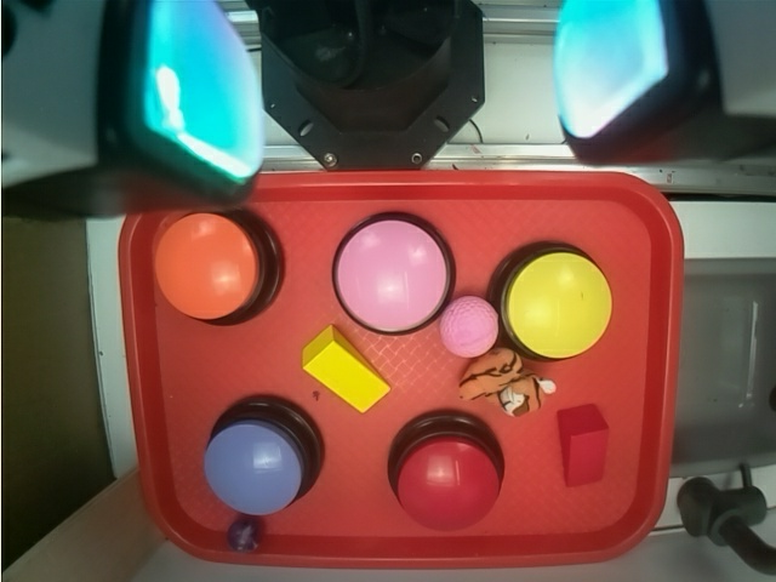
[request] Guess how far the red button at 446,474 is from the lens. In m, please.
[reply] 0.270 metres
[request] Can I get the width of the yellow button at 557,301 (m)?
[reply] 0.073 metres
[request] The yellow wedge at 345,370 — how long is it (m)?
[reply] 0.065 metres
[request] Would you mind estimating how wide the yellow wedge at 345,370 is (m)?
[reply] 0.032 metres
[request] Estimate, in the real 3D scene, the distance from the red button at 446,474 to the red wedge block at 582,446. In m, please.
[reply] 0.100 metres
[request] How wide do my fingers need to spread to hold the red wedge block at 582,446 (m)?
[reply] 0.032 metres
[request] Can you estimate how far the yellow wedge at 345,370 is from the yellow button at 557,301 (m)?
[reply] 0.153 metres
